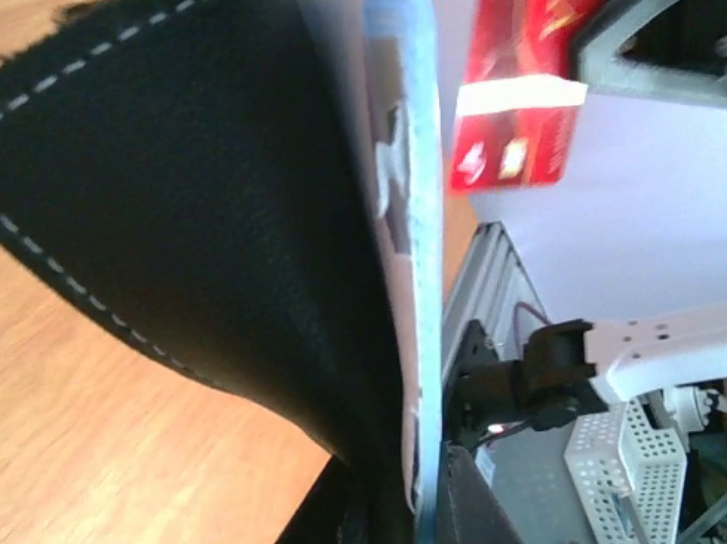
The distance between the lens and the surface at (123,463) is 30.1 cm.
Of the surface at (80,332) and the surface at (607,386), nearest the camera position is the surface at (80,332).
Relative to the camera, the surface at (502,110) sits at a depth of 17.6 cm.
